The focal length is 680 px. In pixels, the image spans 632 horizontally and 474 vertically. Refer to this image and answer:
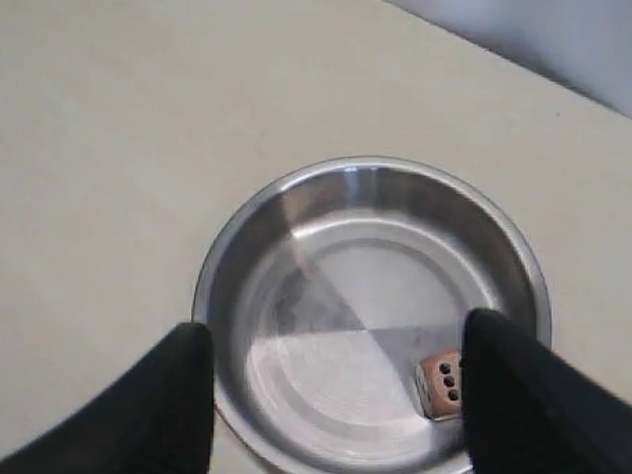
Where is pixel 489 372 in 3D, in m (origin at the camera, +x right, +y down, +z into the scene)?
(0.026, 0.020, 0.104)

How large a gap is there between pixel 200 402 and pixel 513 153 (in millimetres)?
368

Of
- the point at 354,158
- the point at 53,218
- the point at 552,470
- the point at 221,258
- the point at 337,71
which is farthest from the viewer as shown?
the point at 337,71

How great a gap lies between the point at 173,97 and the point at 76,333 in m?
0.176

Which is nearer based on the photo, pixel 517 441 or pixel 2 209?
pixel 517 441

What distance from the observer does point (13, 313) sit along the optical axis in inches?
15.80

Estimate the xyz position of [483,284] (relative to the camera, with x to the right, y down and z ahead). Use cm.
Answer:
(9.4, 2.7, 38.7)

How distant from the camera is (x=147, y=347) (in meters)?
0.388

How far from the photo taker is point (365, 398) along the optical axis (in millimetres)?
367

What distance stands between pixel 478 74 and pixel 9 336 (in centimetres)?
34.2

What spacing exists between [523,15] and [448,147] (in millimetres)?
102

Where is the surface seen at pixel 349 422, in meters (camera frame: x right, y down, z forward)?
(0.018, 0.096, 0.362)

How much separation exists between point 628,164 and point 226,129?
0.258m

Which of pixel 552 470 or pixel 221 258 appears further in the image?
pixel 221 258

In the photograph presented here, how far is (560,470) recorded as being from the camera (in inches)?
3.09

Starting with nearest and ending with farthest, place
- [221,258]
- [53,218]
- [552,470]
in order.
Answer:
[552,470] < [221,258] < [53,218]

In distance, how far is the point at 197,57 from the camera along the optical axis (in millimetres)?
491

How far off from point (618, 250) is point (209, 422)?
34.5cm

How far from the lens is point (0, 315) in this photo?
40.1 cm

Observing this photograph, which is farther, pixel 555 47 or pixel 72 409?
pixel 555 47

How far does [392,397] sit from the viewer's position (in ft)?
1.202

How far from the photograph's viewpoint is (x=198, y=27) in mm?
506

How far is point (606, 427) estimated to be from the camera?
0.257 ft
